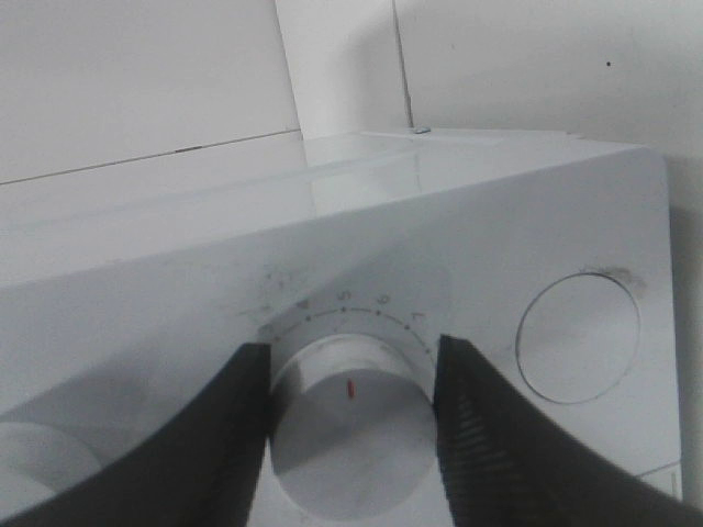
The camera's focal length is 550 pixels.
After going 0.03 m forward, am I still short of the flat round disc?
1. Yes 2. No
2
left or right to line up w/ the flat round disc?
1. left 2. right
2
